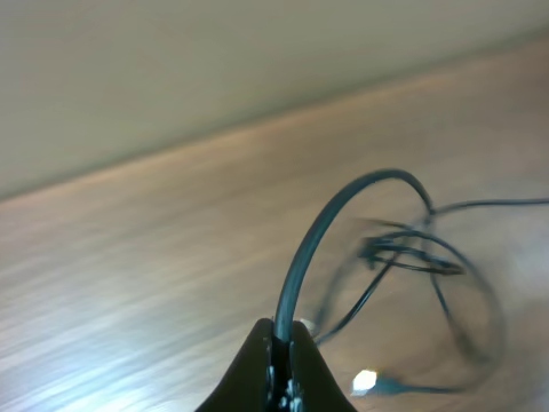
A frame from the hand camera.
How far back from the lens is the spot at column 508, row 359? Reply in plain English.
The estimated depth of the spot at column 508, row 359 from the camera is 35.4 cm.

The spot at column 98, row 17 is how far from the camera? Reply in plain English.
The spot at column 98, row 17 appears at a camera distance of 32.2 cm.

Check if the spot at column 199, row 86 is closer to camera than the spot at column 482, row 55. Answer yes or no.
yes

